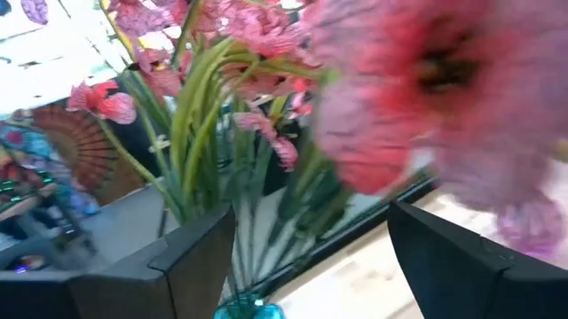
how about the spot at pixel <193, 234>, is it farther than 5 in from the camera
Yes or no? no
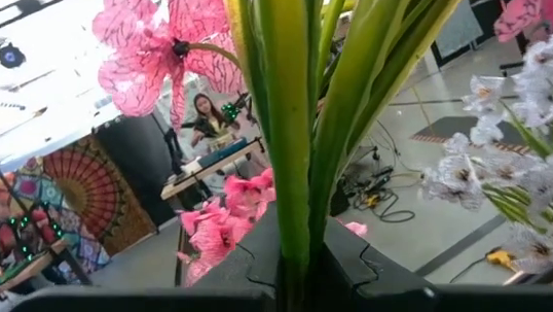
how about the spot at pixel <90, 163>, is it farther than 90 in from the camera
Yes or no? yes
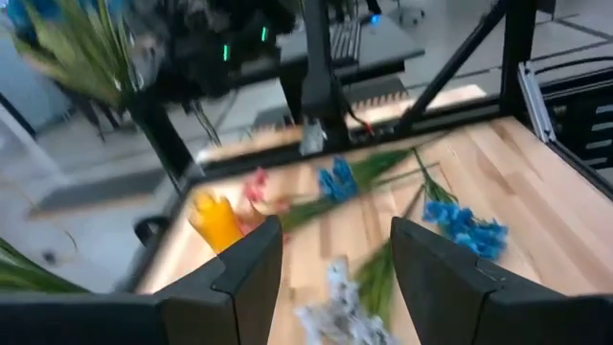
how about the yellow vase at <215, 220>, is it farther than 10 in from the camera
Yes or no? yes
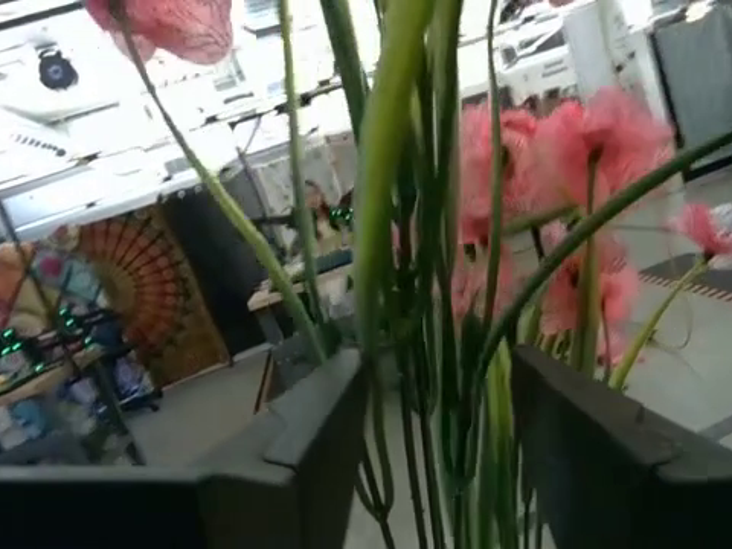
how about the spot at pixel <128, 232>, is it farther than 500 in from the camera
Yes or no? no
